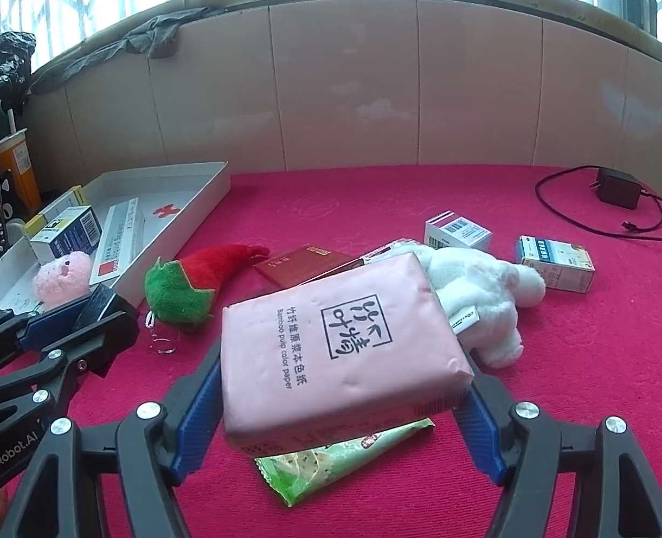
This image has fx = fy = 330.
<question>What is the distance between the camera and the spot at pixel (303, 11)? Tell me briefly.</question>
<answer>341 mm.</answer>
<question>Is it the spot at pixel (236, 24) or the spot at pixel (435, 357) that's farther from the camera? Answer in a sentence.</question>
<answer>The spot at pixel (236, 24) is the farther one.</answer>
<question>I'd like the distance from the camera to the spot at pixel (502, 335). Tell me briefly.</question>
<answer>About 168 mm.</answer>
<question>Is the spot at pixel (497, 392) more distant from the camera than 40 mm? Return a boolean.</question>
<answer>true</answer>
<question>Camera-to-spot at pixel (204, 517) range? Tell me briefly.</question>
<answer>About 125 mm from the camera.</answer>
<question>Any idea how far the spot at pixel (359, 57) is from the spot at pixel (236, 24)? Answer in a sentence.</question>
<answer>I'd say 178 mm.</answer>
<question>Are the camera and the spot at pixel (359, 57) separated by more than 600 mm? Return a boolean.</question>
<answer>false</answer>
